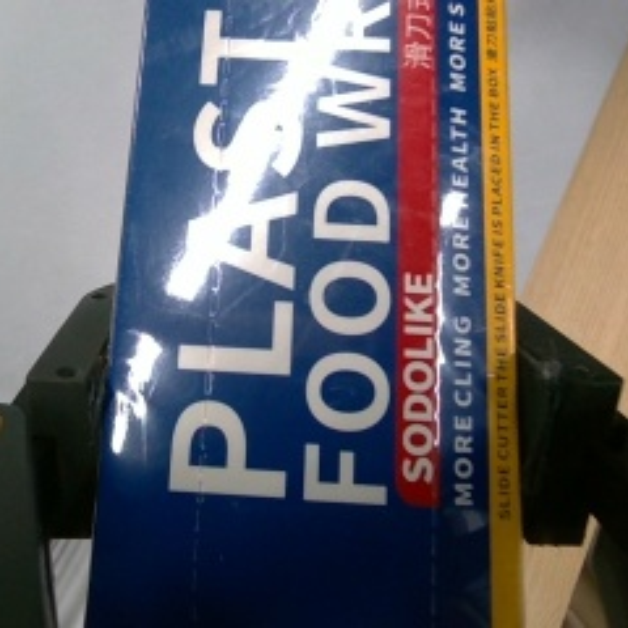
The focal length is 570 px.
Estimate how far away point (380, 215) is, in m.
0.080
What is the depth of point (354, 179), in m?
0.081
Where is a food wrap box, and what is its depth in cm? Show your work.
Position in the image: (310, 490)
Opposite edges: (116, 313), (511, 313)
Size in pixels = 511 − 116 = 395 px
Physical size ≈ 5.4 cm
Depth = focal length × physical size ÷ size in pixels = 570 × 5.4 ÷ 395 = 7.8 cm
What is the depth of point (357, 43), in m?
0.085
